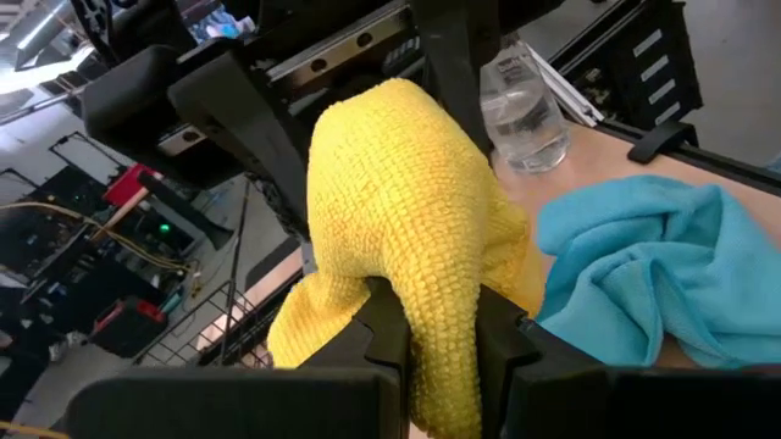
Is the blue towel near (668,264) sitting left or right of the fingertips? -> right
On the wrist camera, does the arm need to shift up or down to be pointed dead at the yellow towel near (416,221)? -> up
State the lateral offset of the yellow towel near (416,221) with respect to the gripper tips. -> 0.005 meters left
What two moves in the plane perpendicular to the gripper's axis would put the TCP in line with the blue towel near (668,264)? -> 0.177 meters right and 0.062 meters down
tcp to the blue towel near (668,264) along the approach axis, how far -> roughly 0.146 meters
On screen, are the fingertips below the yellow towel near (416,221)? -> yes
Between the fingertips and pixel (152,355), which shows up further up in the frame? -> the fingertips
